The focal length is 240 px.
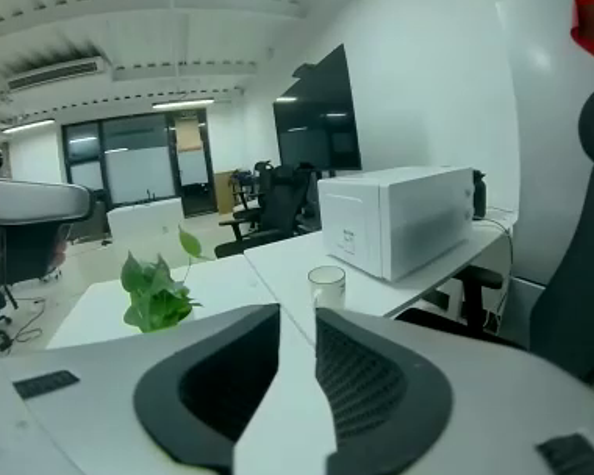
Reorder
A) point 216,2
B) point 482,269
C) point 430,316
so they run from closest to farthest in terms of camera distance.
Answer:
point 482,269
point 430,316
point 216,2

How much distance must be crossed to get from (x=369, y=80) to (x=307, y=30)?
49.39 inches

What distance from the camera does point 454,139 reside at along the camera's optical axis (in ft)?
3.70

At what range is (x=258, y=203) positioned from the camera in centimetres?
349.8

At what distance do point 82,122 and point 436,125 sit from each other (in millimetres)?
6429

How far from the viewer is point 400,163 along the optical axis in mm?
1540

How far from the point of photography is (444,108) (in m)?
1.11

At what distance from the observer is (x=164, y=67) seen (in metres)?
2.91

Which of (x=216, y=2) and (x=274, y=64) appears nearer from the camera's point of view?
(x=216, y=2)

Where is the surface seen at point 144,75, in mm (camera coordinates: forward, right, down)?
(2816, -2477, -2486)

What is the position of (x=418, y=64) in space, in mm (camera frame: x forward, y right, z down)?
(1138, 778, -1058)

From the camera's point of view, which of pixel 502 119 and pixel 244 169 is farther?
pixel 244 169

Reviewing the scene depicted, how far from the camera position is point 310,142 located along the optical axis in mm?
1614

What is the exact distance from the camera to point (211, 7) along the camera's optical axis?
1573mm

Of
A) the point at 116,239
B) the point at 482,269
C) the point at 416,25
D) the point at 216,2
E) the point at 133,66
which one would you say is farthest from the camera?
the point at 116,239

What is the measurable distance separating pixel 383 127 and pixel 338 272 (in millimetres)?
1501

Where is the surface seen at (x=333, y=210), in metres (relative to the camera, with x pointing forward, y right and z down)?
(0.692, 0.109, -0.080)

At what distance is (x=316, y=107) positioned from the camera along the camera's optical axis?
1.39m

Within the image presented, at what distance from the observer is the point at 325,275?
50.6 cm

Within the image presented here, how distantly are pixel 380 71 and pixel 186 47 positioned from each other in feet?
9.43

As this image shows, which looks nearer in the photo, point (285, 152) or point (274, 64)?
point (285, 152)

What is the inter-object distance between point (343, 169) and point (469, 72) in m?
0.91

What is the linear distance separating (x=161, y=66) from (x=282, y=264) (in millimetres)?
4104
